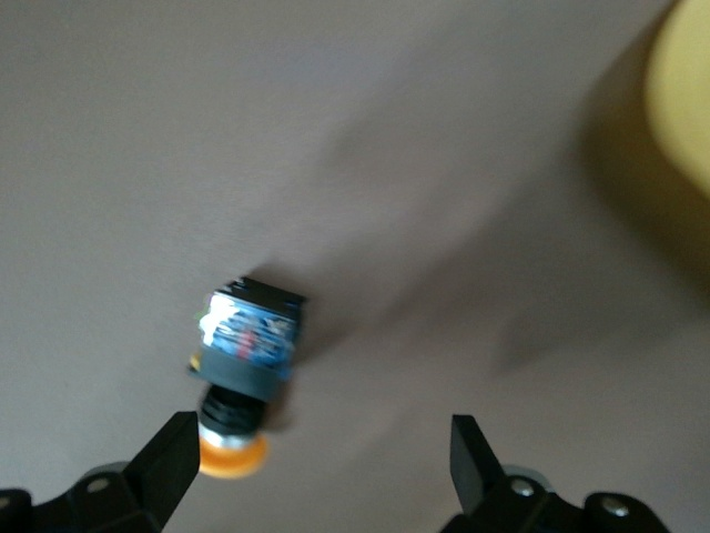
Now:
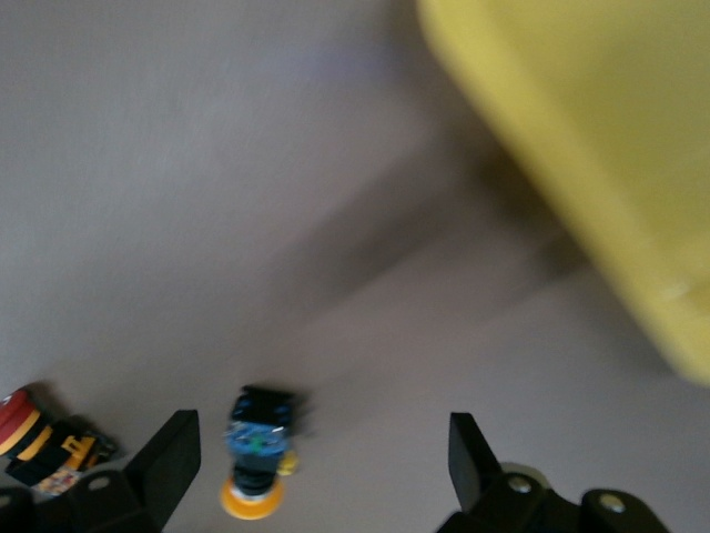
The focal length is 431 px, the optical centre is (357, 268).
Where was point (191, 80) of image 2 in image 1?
[370, 217]
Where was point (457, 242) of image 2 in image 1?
[672, 363]
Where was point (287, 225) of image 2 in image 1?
[470, 359]
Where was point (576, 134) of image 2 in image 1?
out of view
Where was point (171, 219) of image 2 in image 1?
[340, 360]
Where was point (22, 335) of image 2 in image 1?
hidden
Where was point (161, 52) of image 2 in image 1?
[341, 194]
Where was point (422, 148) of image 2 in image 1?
[625, 263]
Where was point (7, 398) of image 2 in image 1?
out of view
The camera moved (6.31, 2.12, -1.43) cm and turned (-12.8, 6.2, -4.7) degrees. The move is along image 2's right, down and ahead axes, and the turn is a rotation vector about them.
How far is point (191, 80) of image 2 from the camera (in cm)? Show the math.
Match in image 1: (370, 217)
Lens distortion: small
Without the rotation = (370, 217) rotated by (12.8, -6.2, 4.7) degrees = (331, 114)
Disparity in x = 331 - 191 = 140 px
Pixels from centre = 331 - 357 = -26 px
Depth = (focal length * move right - pixels from centre * move ahead) / disparity = (431 * 6.31 - (-26) * (-1.43)) / 140 = (2719.61 - 37.18) / 140 = 2682.43 / 140 = 19.2 cm
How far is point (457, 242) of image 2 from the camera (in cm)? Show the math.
Match in image 1: (672, 363)
Lens distortion: small
Without the rotation = (672, 363) rotated by (12.8, -6.2, 4.7) degrees = (594, 283)
Disparity in x = 594 - 457 = 137 px
Pixels from centre = 594 - 357 = 237 px
Depth = (focal length * move right - pixels from centre * move ahead) / disparity = (431 * 6.31 - 237 * (-1.43)) / 137 = (2719.61 - (-338.91)) / 137 = 3058.52 / 137 = 22.3 cm
